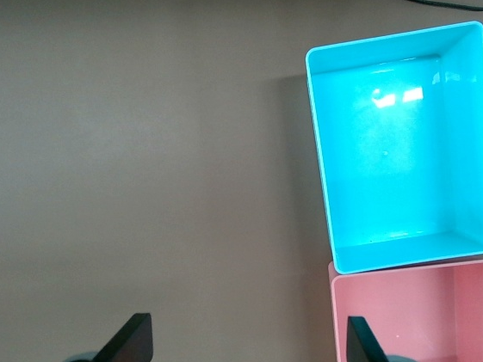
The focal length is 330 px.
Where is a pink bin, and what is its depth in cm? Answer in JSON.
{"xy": [430, 315], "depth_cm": 59.3}
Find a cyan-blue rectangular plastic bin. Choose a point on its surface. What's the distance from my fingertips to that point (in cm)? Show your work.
Where the fingertips would meet: pixel (252, 323), depth ≈ 16.4 cm
Cyan-blue rectangular plastic bin: pixel (401, 104), depth ≈ 55.5 cm
Forward = object depth − fingertip depth = 55.5 − 16.4 = 39.1 cm
Right of the fingertips ≈ 22.4 cm
Down from the fingertips ≈ -22.4 cm
Total distance = √(forward² + right² + down²) = √(39.1² + 22.4² + (-22.4)²) = 50.3 cm
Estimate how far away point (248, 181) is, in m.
0.572
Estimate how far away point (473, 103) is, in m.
0.483
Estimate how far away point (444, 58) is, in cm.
53.6
